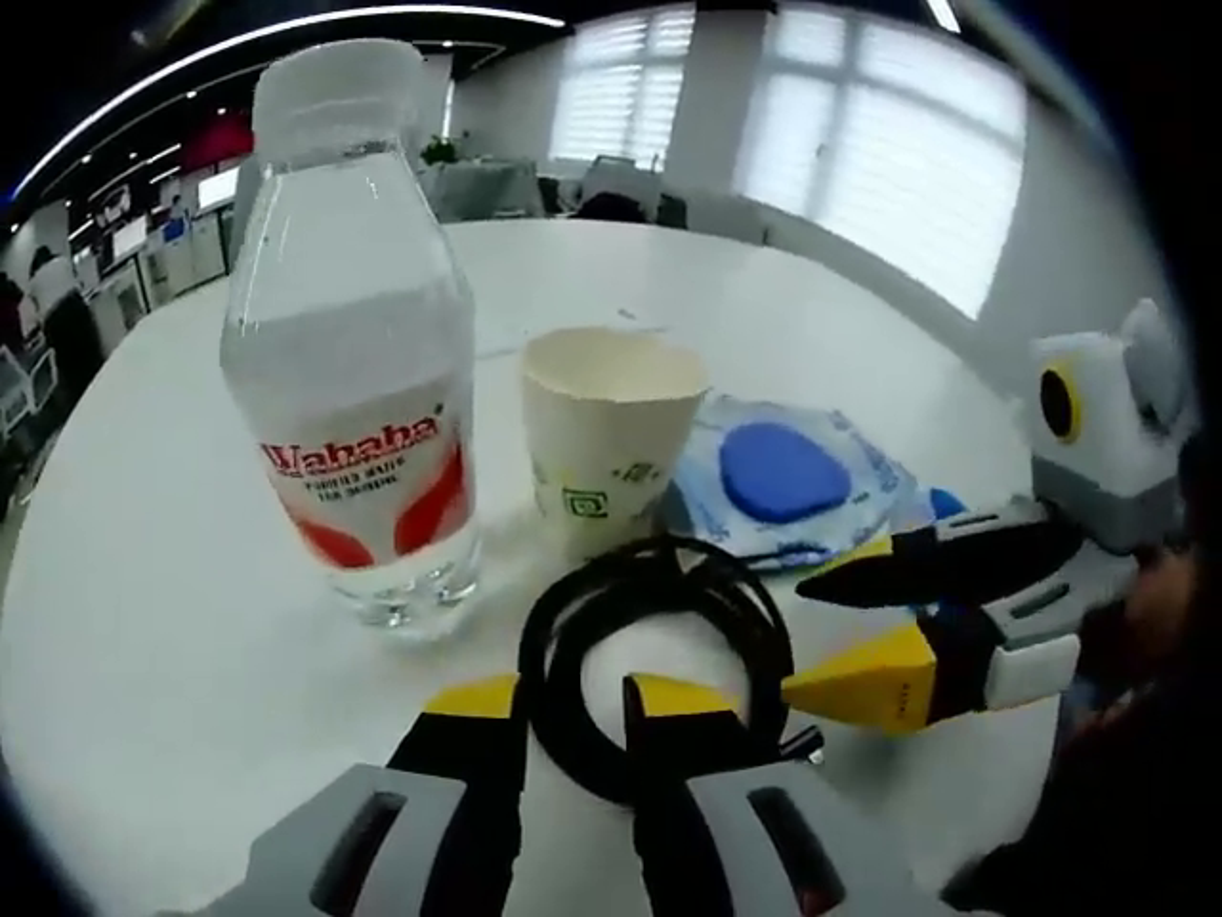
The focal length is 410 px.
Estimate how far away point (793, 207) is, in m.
1.960
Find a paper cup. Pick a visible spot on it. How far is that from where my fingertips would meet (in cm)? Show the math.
Where the fingertips would meet: pixel (586, 642), depth ≈ 12.4 cm
Paper cup: pixel (634, 409), depth ≈ 12.9 cm
Forward = object depth − fingertip depth = 12.9 − 12.4 = 0.5 cm
Right of the fingertips ≈ 1.6 cm
Down from the fingertips ≈ -7.5 cm
Total distance = √(forward² + right² + down²) = √(0.5² + 1.6² + (-7.5)²) = 7.7 cm
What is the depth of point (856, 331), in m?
0.580
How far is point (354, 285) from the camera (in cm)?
6.5
